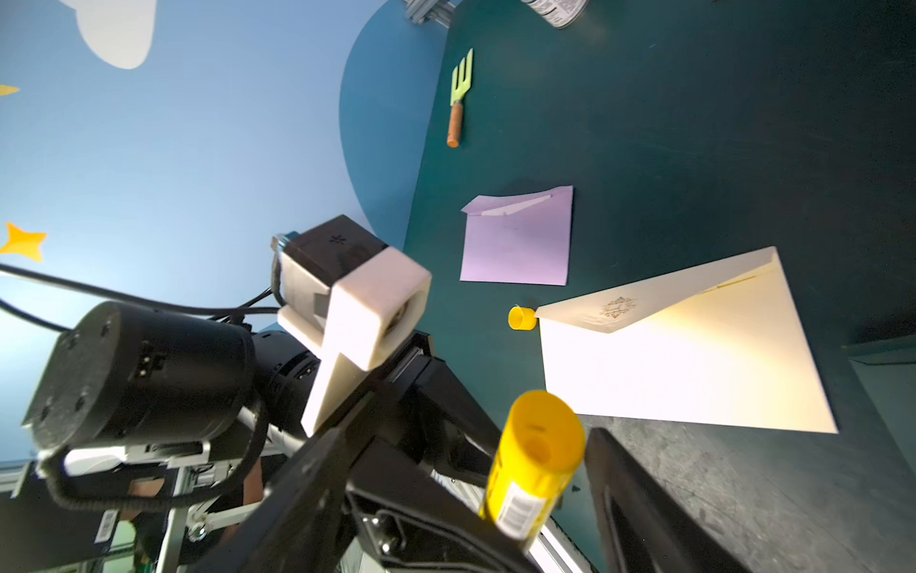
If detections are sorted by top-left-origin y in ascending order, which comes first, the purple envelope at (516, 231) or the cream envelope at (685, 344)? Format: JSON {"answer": "the purple envelope"}
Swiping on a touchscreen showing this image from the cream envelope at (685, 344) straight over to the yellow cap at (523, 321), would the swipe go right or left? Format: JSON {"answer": "left"}
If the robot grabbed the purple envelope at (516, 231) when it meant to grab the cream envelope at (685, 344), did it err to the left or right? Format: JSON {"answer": "left"}
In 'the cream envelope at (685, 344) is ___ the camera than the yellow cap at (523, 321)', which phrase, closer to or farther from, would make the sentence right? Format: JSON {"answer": "closer to"}
